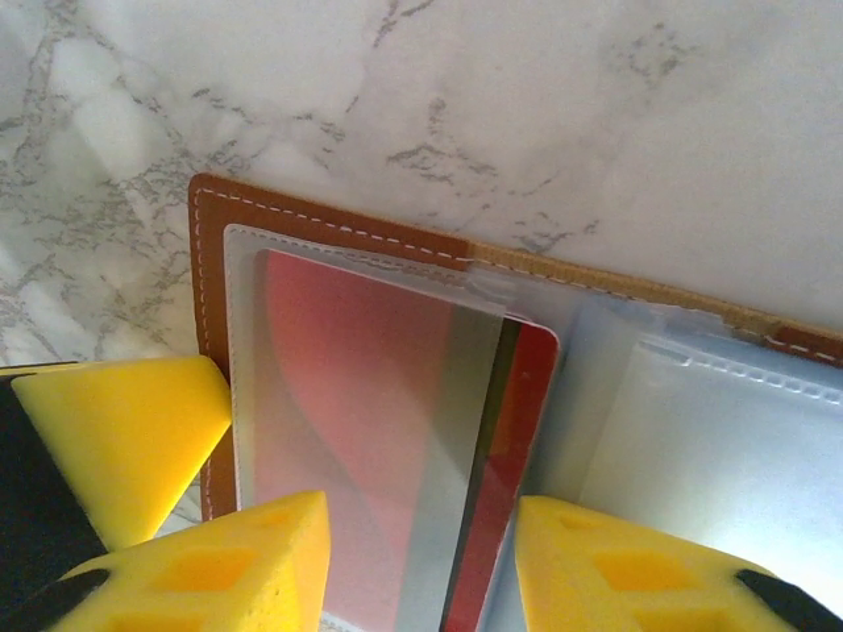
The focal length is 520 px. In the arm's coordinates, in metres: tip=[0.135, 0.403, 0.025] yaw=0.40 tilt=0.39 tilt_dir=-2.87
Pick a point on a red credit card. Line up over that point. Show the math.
Red credit card: at (523, 435)
Where the gripper would land: (440, 493)
Error right in the image ≈ 0.015 m
Error up in the image ≈ 0.018 m
Image right, in the arm's axes = (cos(yaw), sin(yaw)) = (cos(0.40), sin(0.40)) = (0.921, 0.389)
Image up, in the arm's axes = (-sin(yaw), cos(yaw)) = (-0.389, 0.921)
Move = error right × image right + error up × image up = 0.015 × (0.921, 0.389) + 0.018 × (-0.389, 0.921) = (0.007, 0.022) m
New position = tip + move = (0.135, 0.403) + (0.007, 0.022) = (0.142, 0.425) m
Length of the move = √(0.007² + 0.022²) = 0.023 m
Lined up before the move (within 0.02 m)? 0.023 ≥ 0.02, so no
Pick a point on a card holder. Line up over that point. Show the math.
Card holder: at (211, 303)
Where the gripper would land: (440, 493)
Error right in the image ≈ -0.052 m
Error up in the image ≈ 0.032 m
Image right, in the arm's axes = (cos(yaw), sin(yaw)) = (cos(0.40), sin(0.40)) = (0.921, 0.389)
Image up, in the arm's axes = (-sin(yaw), cos(yaw)) = (-0.389, 0.921)
Move = error right × image right + error up × image up = -0.052 × (0.921, 0.389) + 0.032 × (-0.389, 0.921) = (-0.060, 0.009) m
New position = tip + move = (0.135, 0.403) + (-0.060, 0.009) = (0.075, 0.412) m
Length of the move = √((-0.060)² + 0.009²) = 0.061 m
Lined up before the move (within 0.02 m)? 0.061 ≥ 0.02, so no
